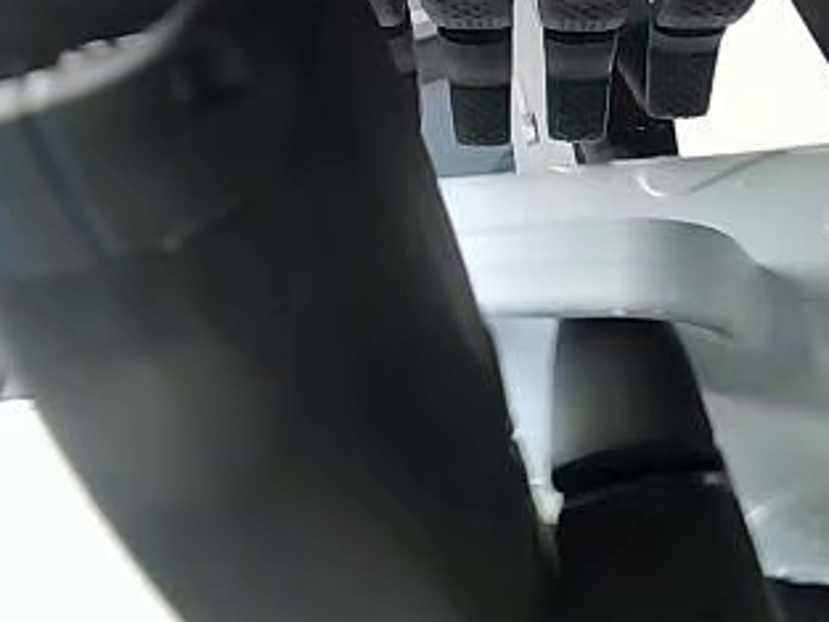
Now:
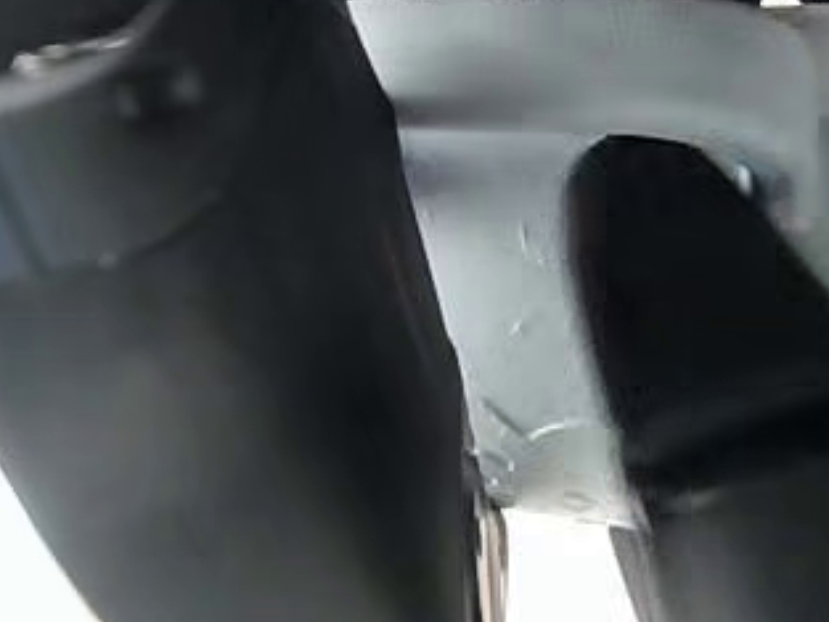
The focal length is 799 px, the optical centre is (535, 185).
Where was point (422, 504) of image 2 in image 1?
on the gripper
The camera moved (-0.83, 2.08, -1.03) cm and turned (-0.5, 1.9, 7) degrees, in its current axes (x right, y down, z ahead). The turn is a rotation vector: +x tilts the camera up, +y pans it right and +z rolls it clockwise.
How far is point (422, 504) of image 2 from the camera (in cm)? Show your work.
Match in image 1: it moves with the camera, so can't triangulate
Depth by eye ≈ 6.6 cm
